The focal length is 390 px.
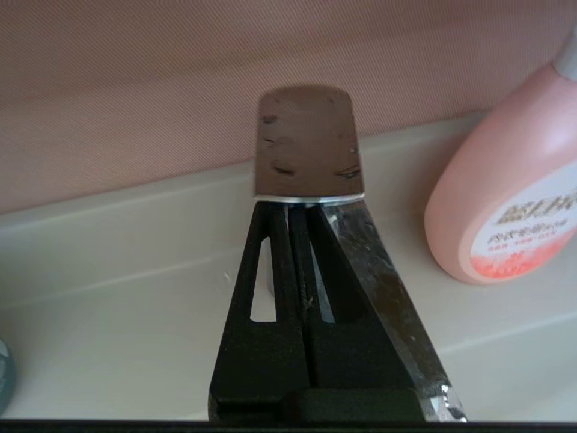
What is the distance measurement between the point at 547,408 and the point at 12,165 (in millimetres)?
413

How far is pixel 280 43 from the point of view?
200mm

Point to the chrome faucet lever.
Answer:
(307,145)

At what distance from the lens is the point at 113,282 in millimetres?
265

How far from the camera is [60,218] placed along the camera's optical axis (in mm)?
222

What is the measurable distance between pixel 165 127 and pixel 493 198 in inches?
7.10

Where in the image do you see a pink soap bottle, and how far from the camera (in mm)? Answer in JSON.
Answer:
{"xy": [526, 180], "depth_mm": 208}

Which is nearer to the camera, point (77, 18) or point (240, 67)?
point (77, 18)

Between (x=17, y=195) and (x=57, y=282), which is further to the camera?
(x=57, y=282)

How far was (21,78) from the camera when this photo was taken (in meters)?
0.167

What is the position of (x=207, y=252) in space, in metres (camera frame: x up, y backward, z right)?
(-0.025, -0.272, -0.058)

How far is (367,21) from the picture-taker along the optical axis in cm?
20.8

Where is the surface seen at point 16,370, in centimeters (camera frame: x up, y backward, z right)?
(-9.9, -23.1, -17.4)

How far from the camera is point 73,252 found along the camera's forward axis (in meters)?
0.236

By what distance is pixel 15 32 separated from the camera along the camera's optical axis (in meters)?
0.155

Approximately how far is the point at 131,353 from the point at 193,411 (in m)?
0.059

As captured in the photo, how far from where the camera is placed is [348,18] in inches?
7.99

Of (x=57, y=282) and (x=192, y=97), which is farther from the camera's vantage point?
(x=57, y=282)

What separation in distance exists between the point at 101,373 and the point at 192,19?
219mm
